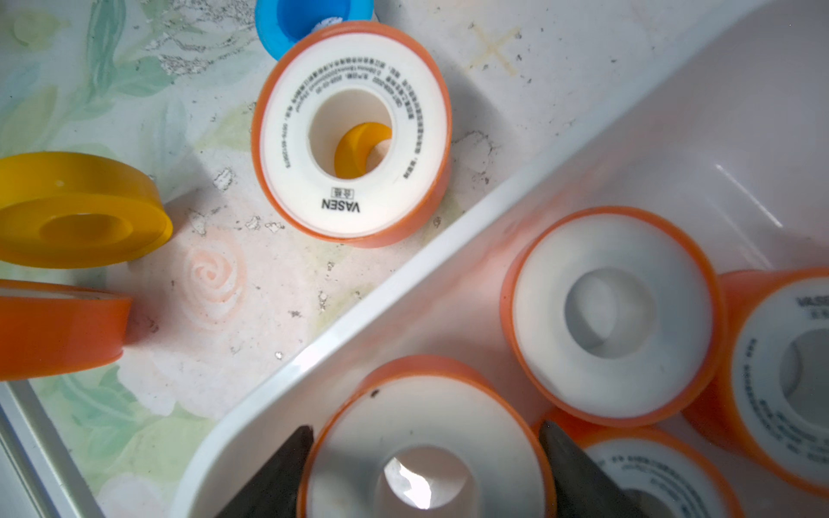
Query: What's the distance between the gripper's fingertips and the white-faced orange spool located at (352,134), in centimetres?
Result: Close to 11.4 cm.
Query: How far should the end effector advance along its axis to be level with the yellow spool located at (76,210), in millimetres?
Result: Still 48 mm.
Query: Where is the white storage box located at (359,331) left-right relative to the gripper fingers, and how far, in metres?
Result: That's 0.017 m to the left.
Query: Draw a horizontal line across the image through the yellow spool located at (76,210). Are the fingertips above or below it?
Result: In the image, the fingertips are below the yellow spool located at (76,210).
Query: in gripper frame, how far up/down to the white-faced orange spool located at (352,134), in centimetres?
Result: Move 8.0 cm up.
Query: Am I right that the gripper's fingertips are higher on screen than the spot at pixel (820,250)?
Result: No.
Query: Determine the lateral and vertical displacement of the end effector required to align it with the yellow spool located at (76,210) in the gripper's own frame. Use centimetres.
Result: Move 13.6 cm to the left and 5.6 cm up.
